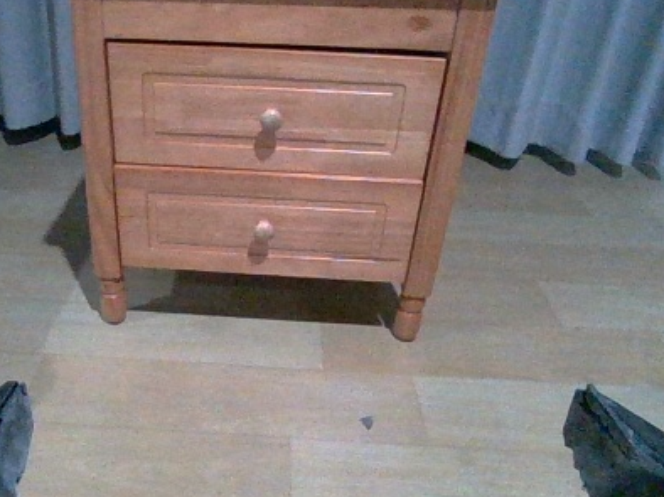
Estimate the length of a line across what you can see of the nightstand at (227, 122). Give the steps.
Real span ≈ 43.6 cm
Endpoints: (82, 114), (466, 136)
Span in the image = √((466 − 82)² + (136 − 114)²) = 385 px
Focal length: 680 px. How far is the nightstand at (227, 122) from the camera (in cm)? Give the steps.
Depth = focal length × real span / span in the image = 680 × 43.6 / 385 = 77.0 cm
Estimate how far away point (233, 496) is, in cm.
70.5
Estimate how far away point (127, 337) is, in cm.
93.5
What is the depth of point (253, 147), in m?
0.786
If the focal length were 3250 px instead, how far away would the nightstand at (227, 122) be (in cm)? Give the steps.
Depth = focal length × real span / span in the image = 3250 × 43.6 / 385 = 368.1 cm
